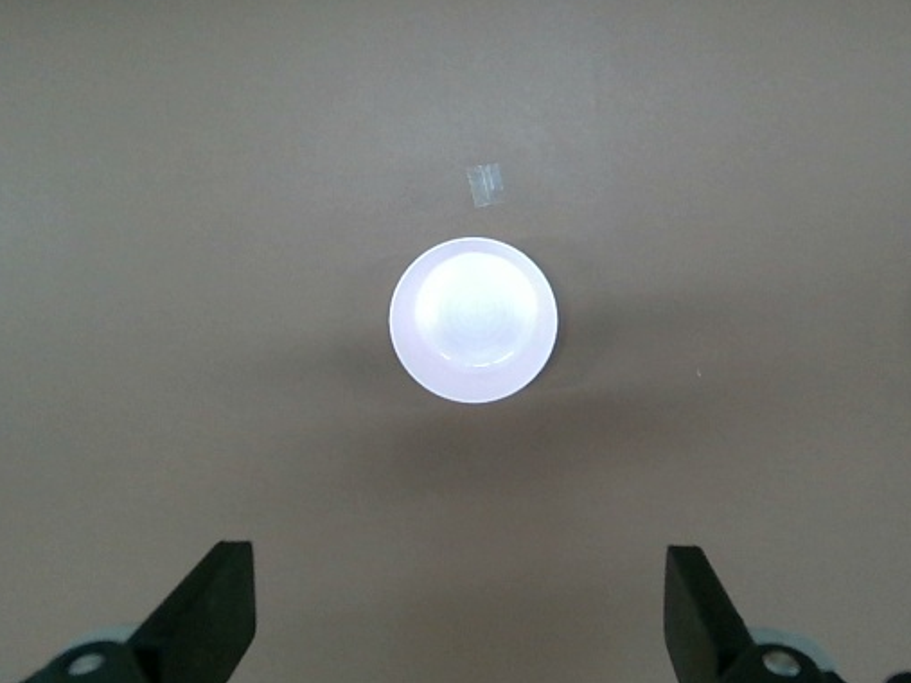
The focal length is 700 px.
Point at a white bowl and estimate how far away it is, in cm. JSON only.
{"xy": [471, 306], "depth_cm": 53.8}
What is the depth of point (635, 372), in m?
0.549
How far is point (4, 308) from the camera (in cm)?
54.1
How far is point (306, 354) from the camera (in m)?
0.546
